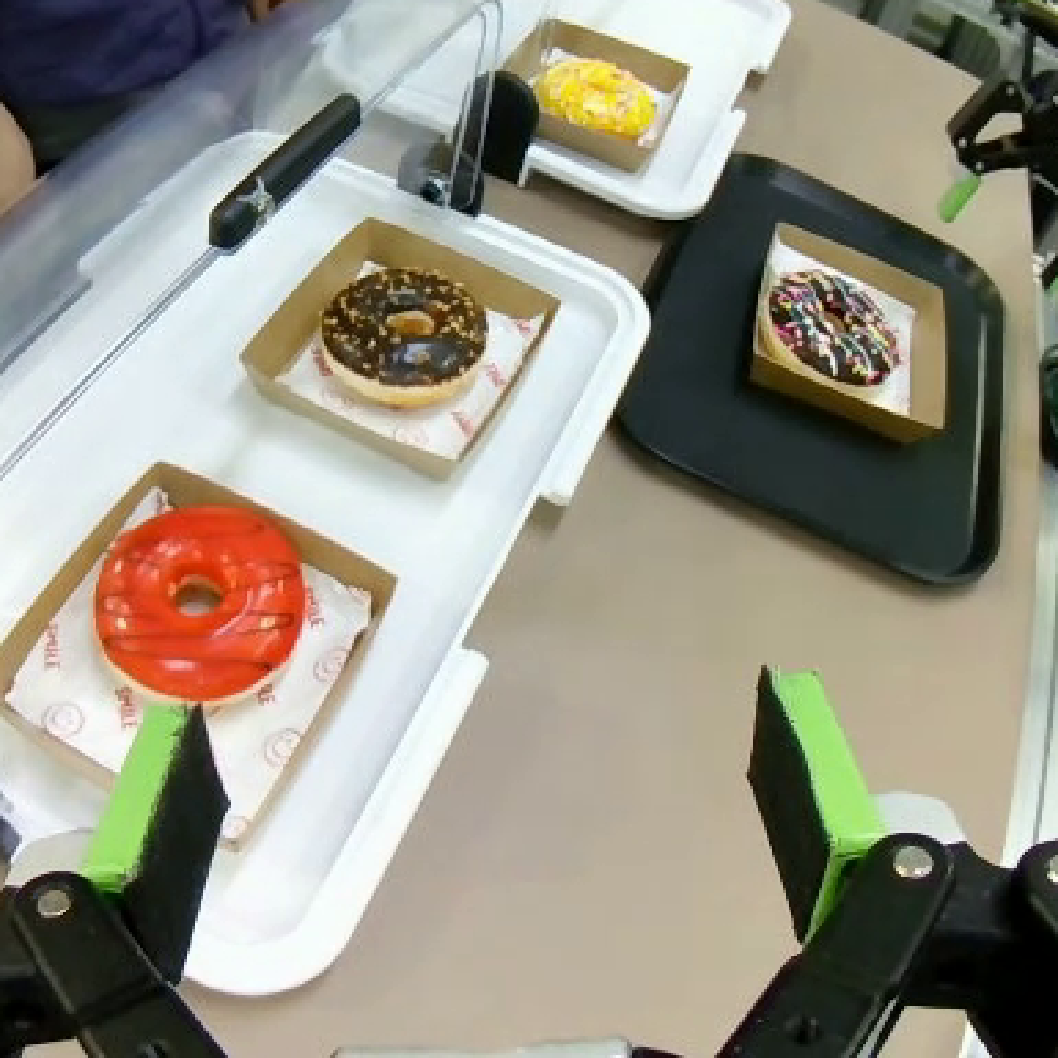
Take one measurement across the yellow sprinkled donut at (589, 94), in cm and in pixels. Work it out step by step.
True span ≈ 9.3 cm
Opposite edges: (541, 76), (656, 114)
Span in pixels = √((656 - 541)² + (114 - 76)²) = 121 px
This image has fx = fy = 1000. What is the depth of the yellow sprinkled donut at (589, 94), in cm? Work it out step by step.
Distance = focal length × true span / span in pixels = 1000 × 9.3 / 121 = 76.9 cm
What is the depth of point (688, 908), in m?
0.390
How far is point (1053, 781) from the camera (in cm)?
60.3
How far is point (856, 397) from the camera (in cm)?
57.3
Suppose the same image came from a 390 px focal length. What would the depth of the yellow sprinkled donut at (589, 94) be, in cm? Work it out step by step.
Distance = focal length × true span / span in pixels = 390 × 9.3 / 121 = 30.0 cm
